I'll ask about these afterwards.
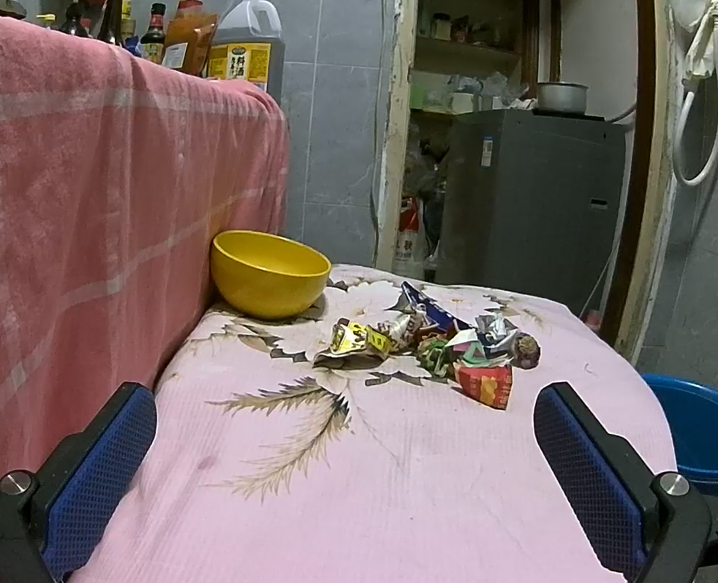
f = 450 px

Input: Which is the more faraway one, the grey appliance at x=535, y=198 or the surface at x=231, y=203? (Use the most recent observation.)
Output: grey appliance at x=535, y=198
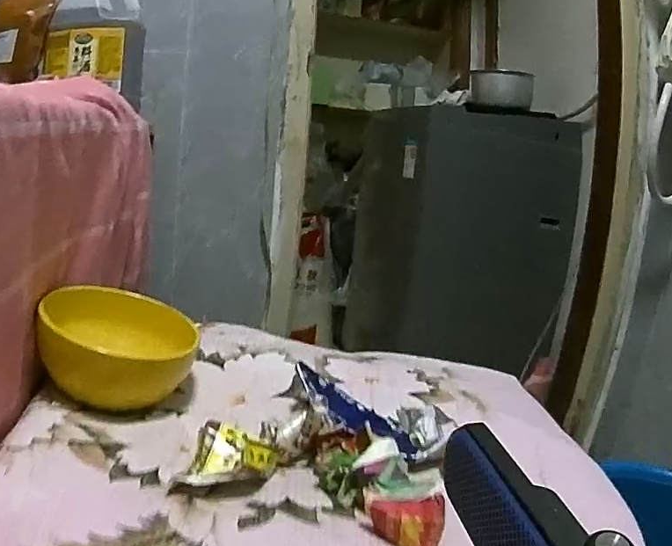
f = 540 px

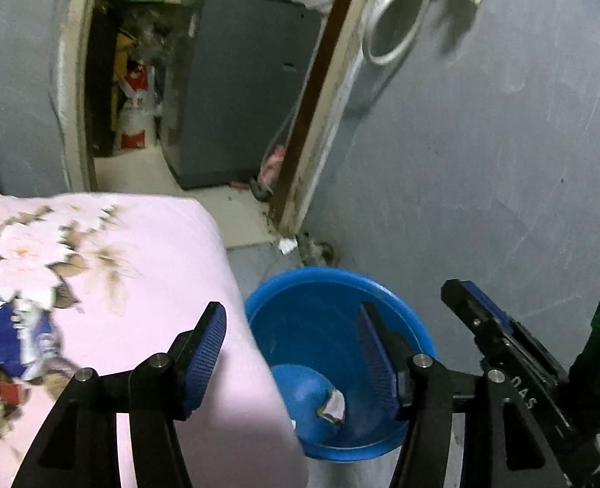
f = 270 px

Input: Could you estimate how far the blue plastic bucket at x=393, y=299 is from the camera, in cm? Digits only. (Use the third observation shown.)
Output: 38.7
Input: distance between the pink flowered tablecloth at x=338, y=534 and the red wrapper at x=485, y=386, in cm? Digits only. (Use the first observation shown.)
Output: 17.8
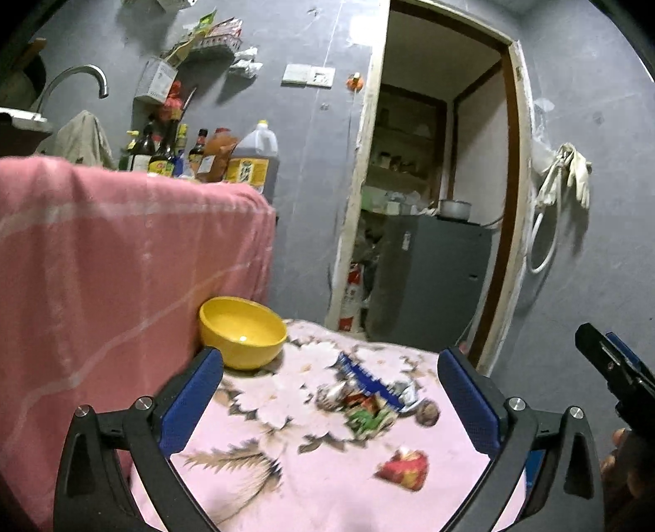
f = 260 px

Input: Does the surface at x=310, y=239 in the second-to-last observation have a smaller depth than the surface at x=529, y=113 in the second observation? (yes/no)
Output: yes
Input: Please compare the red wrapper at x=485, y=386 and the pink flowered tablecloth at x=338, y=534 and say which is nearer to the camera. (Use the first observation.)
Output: pink flowered tablecloth
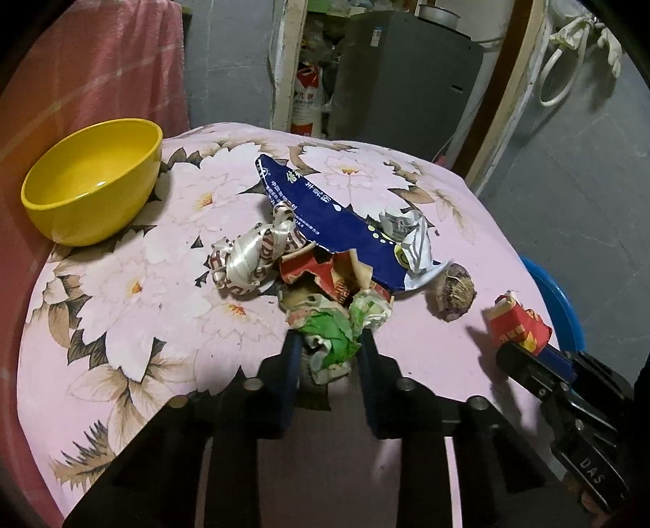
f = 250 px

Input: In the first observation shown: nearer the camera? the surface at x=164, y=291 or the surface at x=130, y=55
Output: surface at x=130, y=55
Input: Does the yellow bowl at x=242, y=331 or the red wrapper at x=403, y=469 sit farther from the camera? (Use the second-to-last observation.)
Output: yellow bowl
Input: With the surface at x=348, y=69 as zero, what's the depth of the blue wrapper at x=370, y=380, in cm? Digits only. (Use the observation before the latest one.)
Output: -36.7
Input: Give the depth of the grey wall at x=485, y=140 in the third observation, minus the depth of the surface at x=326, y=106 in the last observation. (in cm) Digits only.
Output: -78.4
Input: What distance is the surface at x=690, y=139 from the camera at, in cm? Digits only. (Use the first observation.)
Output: 87.6
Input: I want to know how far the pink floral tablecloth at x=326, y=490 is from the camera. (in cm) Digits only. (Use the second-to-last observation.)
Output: 16.3
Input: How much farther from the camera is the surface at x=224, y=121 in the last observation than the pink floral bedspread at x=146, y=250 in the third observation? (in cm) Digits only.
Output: 28.3
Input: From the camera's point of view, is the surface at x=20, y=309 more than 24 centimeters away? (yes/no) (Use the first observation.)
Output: no
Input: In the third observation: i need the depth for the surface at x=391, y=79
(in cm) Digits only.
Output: 66.5
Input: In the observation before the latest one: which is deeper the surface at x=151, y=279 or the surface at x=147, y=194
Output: surface at x=151, y=279
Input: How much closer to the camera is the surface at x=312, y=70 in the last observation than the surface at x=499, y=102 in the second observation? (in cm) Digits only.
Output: 37.5
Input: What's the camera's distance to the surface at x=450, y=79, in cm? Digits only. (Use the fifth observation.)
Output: 73.2
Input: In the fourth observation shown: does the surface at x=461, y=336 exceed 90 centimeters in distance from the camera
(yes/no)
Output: yes
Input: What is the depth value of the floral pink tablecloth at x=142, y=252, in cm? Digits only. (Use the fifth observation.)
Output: 14.3
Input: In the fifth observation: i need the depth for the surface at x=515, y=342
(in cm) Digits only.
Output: 10.7
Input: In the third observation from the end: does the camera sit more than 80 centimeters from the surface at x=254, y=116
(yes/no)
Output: yes
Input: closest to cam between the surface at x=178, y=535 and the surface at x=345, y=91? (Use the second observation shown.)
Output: surface at x=178, y=535
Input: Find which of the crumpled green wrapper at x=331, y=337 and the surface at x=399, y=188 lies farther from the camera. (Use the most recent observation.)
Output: surface at x=399, y=188
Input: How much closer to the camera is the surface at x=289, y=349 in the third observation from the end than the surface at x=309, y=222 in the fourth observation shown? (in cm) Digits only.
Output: 29.2
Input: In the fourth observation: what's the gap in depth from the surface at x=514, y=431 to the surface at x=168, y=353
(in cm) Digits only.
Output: 20.1
